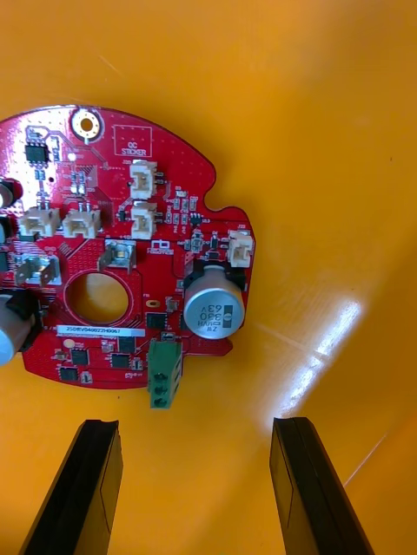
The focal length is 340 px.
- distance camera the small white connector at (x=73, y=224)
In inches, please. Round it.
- 3 inches
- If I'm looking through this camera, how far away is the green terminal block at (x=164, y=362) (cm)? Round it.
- 10 centimetres
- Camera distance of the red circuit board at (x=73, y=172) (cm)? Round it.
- 9 centimetres
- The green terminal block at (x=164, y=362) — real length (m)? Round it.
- 0.02 metres
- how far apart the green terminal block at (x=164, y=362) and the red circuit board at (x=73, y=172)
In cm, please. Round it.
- 6 centimetres
